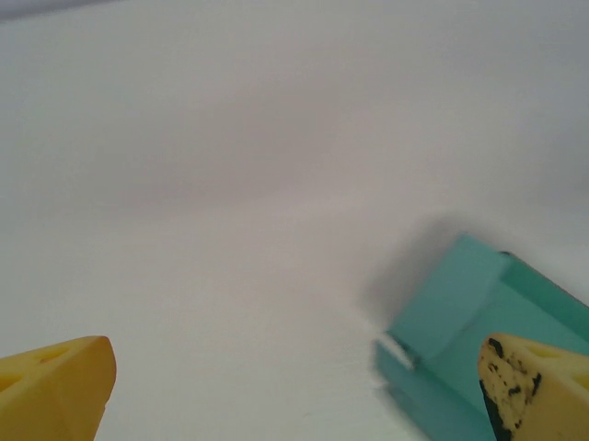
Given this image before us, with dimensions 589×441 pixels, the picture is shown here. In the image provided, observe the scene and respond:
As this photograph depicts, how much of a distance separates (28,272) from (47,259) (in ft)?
0.066

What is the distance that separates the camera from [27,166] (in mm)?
368

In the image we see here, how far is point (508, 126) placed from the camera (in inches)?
13.50

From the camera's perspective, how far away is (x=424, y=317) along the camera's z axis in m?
0.272

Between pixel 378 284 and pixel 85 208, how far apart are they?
28.8 cm

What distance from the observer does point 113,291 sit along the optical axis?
326mm

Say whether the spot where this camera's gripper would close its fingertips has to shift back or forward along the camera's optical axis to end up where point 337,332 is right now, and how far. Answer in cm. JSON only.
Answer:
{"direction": "forward", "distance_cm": 20.9}

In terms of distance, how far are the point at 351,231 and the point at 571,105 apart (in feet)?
0.816

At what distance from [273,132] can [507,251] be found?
239mm

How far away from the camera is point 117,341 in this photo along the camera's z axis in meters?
0.314

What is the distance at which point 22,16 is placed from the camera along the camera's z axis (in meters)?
0.416

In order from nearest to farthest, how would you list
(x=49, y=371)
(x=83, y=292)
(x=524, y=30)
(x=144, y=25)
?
(x=49, y=371) → (x=83, y=292) → (x=524, y=30) → (x=144, y=25)

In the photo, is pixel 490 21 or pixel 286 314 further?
pixel 490 21

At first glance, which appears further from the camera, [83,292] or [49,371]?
[83,292]

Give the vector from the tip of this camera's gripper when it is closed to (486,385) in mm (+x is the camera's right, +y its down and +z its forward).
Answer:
(48, 8, -1)

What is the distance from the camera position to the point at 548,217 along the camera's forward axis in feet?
1.039

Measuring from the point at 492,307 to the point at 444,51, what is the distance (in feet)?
0.845

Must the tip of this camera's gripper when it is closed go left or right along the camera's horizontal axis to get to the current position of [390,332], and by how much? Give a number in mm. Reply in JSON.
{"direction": "right", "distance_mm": 77}

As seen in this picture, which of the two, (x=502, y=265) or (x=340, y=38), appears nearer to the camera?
(x=502, y=265)

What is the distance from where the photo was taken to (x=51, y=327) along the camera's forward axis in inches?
12.66

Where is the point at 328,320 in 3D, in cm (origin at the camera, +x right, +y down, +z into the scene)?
(3.1, 8.4, 30.6)

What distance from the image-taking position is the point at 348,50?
378mm

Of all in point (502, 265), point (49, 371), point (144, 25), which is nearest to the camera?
point (49, 371)

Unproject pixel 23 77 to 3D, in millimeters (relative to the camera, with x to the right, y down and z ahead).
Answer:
(-299, -160, 398)

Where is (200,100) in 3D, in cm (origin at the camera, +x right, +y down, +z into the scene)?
(-9.5, -12.5, 37.4)

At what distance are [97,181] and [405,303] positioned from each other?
1.032 ft

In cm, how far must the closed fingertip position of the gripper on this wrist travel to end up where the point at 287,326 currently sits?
22.1
